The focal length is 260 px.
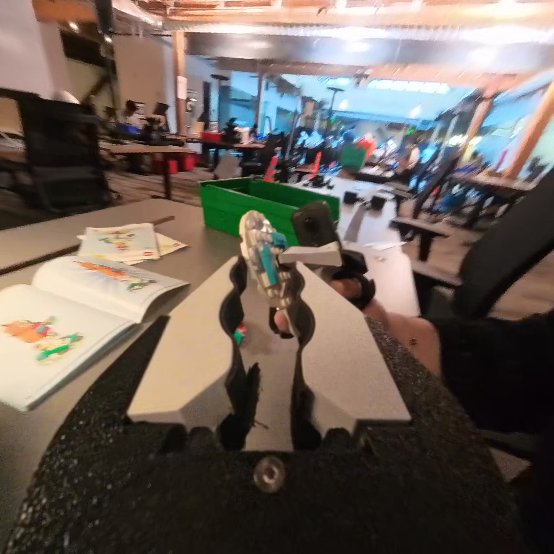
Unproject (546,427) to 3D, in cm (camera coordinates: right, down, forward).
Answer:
(24.4, 13.9, 24.5)

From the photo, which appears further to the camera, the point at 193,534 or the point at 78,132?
the point at 78,132

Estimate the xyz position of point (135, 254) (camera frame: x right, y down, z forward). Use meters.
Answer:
(-0.257, -0.038, 0.470)

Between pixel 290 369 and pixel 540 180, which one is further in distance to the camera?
pixel 540 180

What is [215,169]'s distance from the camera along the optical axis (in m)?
4.50

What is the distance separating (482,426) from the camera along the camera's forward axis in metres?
0.29

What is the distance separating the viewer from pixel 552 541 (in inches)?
7.27

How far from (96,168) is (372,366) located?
2.46 m

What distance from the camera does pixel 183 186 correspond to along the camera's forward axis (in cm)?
480.5

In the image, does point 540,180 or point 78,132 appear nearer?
point 540,180

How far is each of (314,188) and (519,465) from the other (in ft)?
6.00

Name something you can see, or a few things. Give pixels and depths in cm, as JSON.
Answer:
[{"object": "black chair", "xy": [515, 230], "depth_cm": 83.5}, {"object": "open booklet", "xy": [54, 309], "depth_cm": 30.0}]

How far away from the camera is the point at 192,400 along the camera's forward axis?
0.06 m

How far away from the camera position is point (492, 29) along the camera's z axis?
4.20 m

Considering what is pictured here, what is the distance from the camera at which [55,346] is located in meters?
0.26

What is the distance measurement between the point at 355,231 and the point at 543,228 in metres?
0.51

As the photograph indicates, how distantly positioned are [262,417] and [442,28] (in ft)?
20.44

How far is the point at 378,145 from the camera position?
520.3 cm
